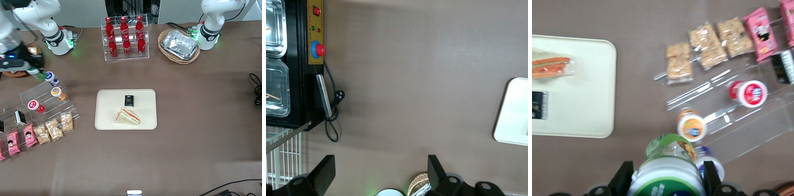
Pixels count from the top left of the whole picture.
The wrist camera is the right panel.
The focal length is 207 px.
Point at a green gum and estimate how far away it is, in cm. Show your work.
Position in the image: (666, 189)
Opposite edges: (632, 179), (702, 179)
Apparent span = 702 - 632 = 70 px
Actual span ~ 4.4 cm
Depth = focal length * actual span / apparent span = 207 * 4.4 / 70 = 13.0 cm
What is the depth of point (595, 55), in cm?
55.4
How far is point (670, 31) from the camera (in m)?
0.56
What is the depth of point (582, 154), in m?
0.58
